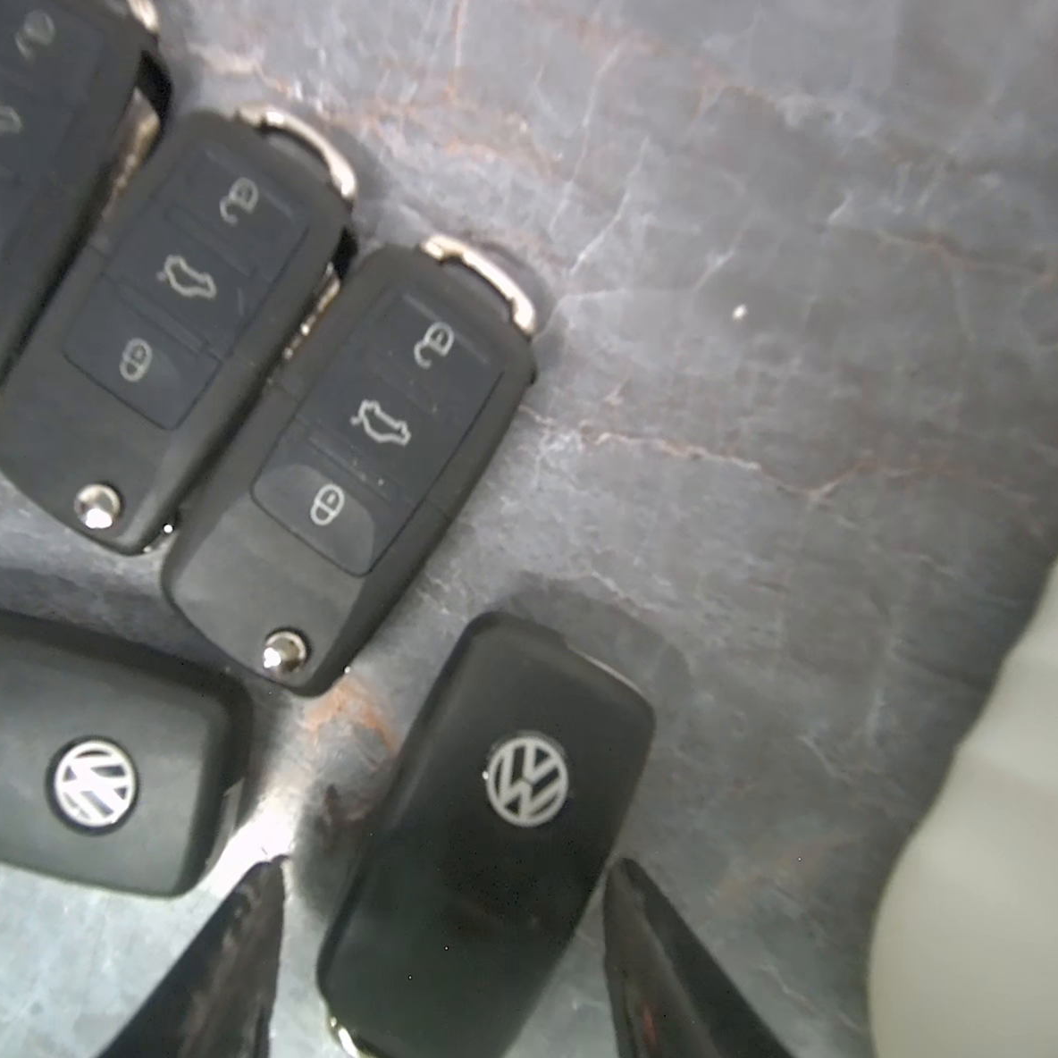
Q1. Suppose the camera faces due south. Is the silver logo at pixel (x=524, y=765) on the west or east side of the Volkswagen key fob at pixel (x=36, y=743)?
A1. west

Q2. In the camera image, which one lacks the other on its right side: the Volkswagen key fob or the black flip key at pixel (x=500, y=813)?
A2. the black flip key

